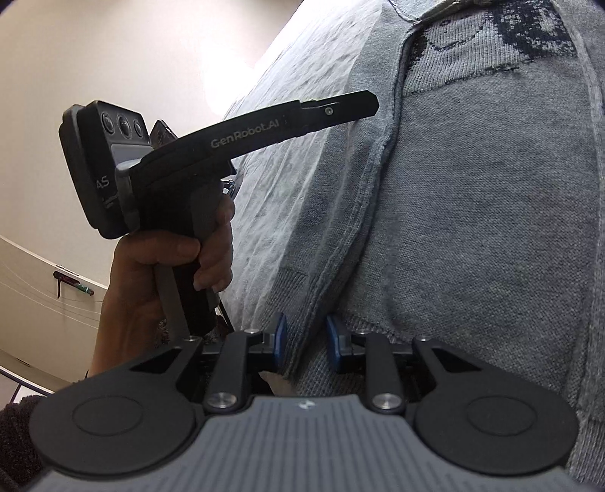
> What is the depth value of the spot at column 287, row 236?
245 millimeters
> is the spot at column 185, row 238 closer than 70 millimeters to the camera
(Y/N)
N
> What distance is the spot at column 389, row 62 from the camera at?
201 millimeters
